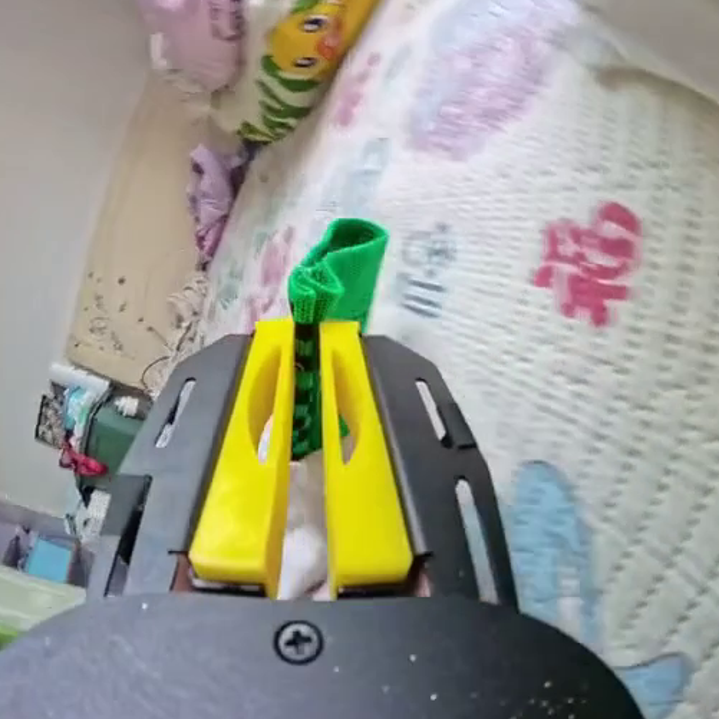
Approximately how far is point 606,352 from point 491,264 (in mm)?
81

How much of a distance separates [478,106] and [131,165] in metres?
2.242

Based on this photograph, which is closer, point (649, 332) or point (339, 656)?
point (339, 656)

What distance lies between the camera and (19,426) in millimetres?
2069

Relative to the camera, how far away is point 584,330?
14.3 cm

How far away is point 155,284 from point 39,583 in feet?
7.570

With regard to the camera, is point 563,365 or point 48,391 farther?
point 48,391

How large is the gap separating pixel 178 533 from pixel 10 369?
2.897 m

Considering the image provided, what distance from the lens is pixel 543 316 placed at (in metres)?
0.162

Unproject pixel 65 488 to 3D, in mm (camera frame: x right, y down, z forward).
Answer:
(-2019, 948, 2268)

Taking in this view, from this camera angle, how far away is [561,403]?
14.5 centimetres

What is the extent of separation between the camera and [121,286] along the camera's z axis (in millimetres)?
1989

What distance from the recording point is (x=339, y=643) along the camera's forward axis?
4.6 cm

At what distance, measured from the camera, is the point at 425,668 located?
0.045 metres

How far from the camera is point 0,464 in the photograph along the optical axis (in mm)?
2094

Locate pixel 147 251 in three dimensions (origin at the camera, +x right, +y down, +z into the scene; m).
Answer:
(-1.159, -0.586, 1.959)

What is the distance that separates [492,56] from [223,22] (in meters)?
0.681

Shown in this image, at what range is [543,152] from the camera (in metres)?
0.178

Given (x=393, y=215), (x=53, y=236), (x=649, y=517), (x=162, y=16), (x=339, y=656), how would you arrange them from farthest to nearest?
1. (x=53, y=236)
2. (x=162, y=16)
3. (x=393, y=215)
4. (x=649, y=517)
5. (x=339, y=656)

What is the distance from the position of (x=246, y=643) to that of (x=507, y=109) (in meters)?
0.269

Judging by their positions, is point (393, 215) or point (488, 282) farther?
point (393, 215)

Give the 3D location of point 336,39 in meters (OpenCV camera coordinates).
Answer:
(-0.025, -0.584, 0.600)

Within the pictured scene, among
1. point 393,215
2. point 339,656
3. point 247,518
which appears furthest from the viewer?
point 393,215
